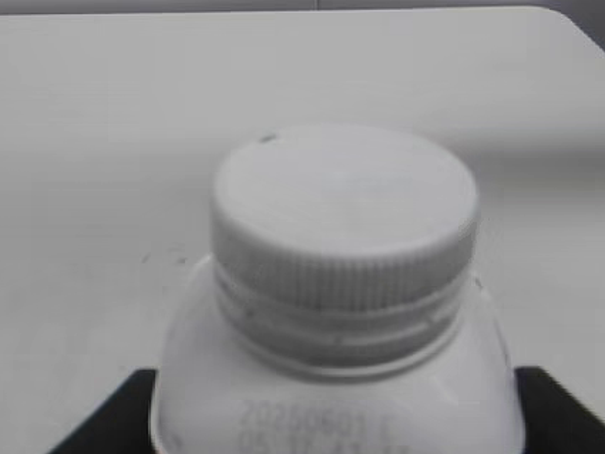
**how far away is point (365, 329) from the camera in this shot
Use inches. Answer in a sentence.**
The camera sees point (365, 329) at a depth of 3.7 in.

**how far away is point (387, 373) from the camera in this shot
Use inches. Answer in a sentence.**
The camera sees point (387, 373) at a depth of 3.8 in.

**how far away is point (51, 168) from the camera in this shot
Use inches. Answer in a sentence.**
The camera sees point (51, 168) at a depth of 13.9 in.

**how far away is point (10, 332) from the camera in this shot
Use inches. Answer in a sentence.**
The camera sees point (10, 332) at a depth of 10.1 in.

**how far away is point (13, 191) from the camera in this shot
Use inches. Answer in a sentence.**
The camera sees point (13, 191) at a depth of 13.2 in.

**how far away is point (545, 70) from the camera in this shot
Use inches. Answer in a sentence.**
The camera sees point (545, 70) at a depth of 17.6 in.

